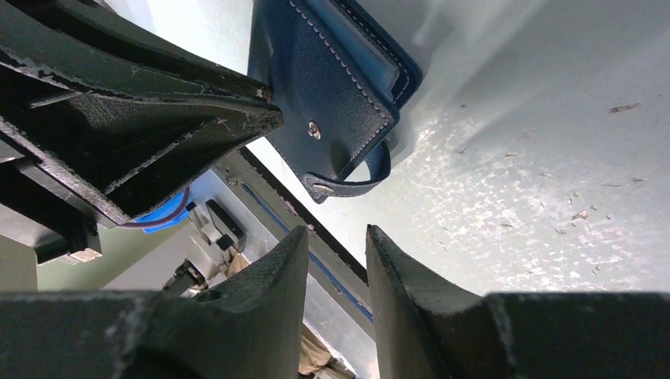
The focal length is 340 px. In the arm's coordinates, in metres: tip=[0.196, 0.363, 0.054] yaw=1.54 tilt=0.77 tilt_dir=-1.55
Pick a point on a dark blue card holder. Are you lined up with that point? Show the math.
Dark blue card holder: pixel (340, 74)
Going straight down, the gripper lands at: (394, 178)
Offset right in the picture: about -0.017 m
Offset up in the picture: about 0.060 m
Picture right, in the arm's axes = (cos(yaw), sin(yaw)) = (cos(1.54), sin(1.54)) = (0.031, 1.000)
Picture up, in the arm's axes = (-sin(yaw), cos(yaw)) = (-1.000, 0.031)
Move = offset right * picture right + offset up * picture up = -0.017 * (0.031, 1.000) + 0.060 * (-1.000, 0.031) = (-0.061, -0.015) m
Goal = tip + move = (0.196, 0.363) + (-0.061, -0.015) = (0.135, 0.348) m
Distance to move = sqrt((-0.061)^2 + (-0.015)^2) = 0.063 m
Lined up (within 0.02 m)? 0.063 >= 0.02, so no
